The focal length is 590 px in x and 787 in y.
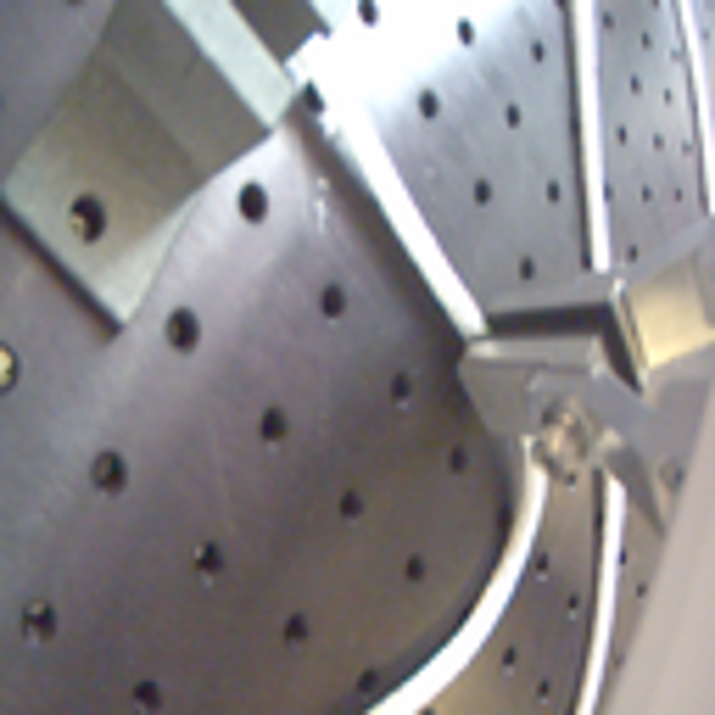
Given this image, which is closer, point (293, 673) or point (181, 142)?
point (181, 142)

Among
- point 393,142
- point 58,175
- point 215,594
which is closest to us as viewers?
point 58,175

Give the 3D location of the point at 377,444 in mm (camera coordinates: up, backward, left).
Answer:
(-15, -140, -3)

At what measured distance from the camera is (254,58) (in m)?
0.088

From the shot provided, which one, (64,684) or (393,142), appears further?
(393,142)

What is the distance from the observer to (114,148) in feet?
0.323

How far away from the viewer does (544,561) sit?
0.613 ft

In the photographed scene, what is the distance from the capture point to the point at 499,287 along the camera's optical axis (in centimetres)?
16.7

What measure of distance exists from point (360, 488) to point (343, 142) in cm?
6.1

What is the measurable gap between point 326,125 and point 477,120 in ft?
0.172

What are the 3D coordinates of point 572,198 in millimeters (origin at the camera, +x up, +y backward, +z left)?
(42, -191, -72)

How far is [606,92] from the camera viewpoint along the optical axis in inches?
8.12

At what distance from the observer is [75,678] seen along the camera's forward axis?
0.098 metres

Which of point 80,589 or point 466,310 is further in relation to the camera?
point 466,310

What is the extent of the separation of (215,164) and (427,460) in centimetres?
7.9

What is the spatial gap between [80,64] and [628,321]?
11.5 cm

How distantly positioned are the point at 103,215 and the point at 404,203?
0.069m

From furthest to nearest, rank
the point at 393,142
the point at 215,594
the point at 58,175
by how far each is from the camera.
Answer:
1. the point at 393,142
2. the point at 215,594
3. the point at 58,175

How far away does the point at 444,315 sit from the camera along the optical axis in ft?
0.503

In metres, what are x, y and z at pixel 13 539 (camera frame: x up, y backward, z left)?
(-0.024, -0.091, 0.063)

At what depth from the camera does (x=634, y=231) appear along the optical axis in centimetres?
21.8

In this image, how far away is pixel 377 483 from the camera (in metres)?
0.141

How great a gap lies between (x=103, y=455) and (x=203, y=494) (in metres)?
0.021
